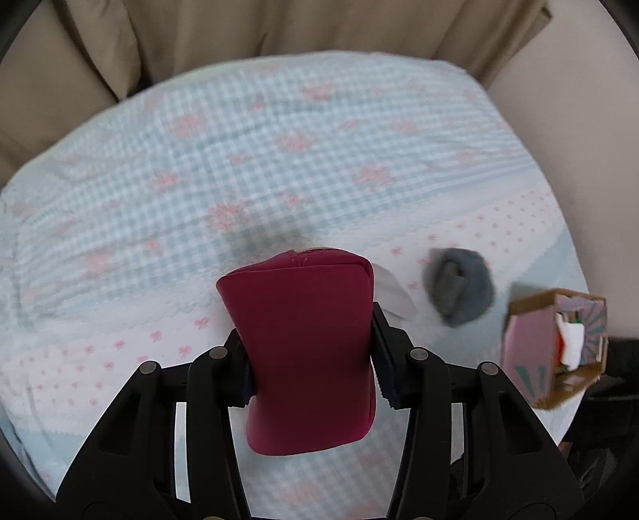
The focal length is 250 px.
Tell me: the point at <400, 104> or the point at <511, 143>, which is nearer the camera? I'd say the point at <400, 104>.
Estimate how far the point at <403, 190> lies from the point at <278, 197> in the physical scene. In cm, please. About 18 cm apart.
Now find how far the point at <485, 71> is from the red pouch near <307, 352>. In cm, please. Around 99 cm.
